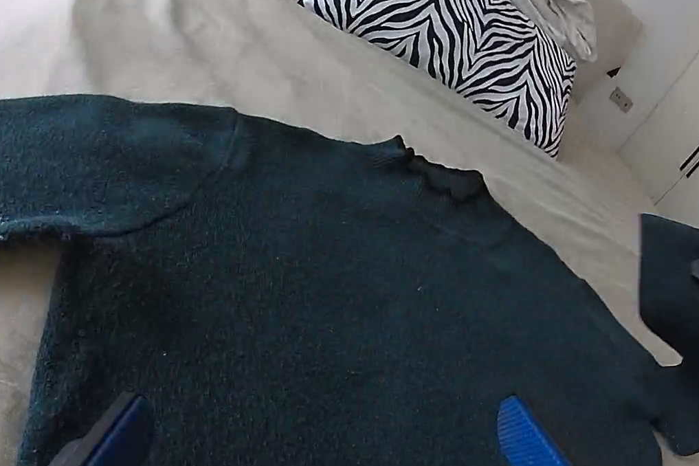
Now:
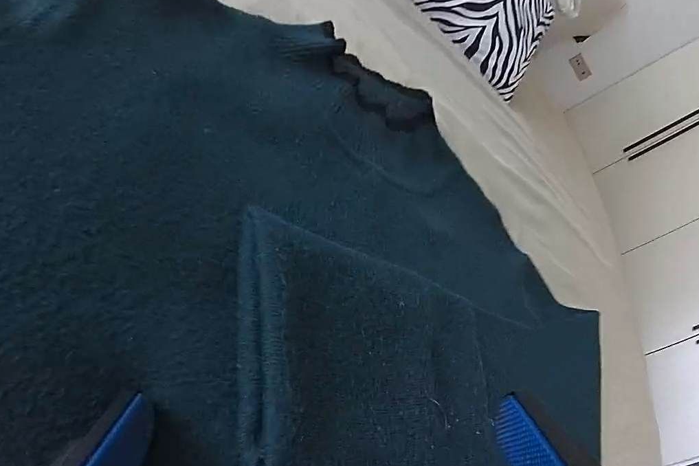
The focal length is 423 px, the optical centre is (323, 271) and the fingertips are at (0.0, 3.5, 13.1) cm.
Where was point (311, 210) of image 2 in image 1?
[414, 265]
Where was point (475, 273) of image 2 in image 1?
[538, 295]
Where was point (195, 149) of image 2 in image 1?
[340, 234]
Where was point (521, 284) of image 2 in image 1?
[582, 302]
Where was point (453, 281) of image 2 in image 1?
[524, 304]
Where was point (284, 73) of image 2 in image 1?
[378, 179]
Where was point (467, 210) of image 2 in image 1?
[527, 252]
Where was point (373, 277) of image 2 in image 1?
[460, 308]
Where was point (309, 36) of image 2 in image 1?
[388, 150]
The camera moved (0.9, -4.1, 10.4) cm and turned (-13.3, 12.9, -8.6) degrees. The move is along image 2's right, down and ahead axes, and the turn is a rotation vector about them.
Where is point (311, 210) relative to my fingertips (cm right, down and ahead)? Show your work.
In image 1: (414, 265)
Lens distortion: small
With the camera's turn undone = (414, 265) rotated by (13.3, -12.9, 8.6) degrees = (326, 173)
Shift in y = 173 - 210 = -37 px
Pixels from centre = 173 - 271 = -98 px
Depth = (focal length * move down - pixels from centre * move ahead) / shift = (423 * (-4.1) - (-98) * 10.4) / (-37) = (-1734.3 - (-1019.2)) / (-37) = -715.1 / (-37) = 19.3 cm
Right of the camera = (x - centre x) * depth / focal length = (311 - 323) * 19.3 / 423 = -0.5 cm
Down from the camera = (y - centre y) * depth / focal length = (210 - 271) * 19.3 / 423 = -2.8 cm
Offset = (right, down, depth) - fingertips = (-0.5, -2.8, 19.3) - (0.0, 3.5, 13.1) = (-0.5, -6.3, 6.2) cm
Is that point where the fingertips would close? no
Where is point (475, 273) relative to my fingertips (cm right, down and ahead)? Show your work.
In image 1: (538, 295)
Lens distortion: too large to triangulate
Estimated depth ≈ 27.9 cm
Right of the camera ≈ 10.5 cm
Down from the camera ≈ 0.2 cm
Offset = (right, down, depth) - fingertips = (10.5, 0.2, 27.9) - (0.0, 3.5, 13.1) = (10.5, -3.3, 14.8) cm
Is that point where the fingertips would close? no
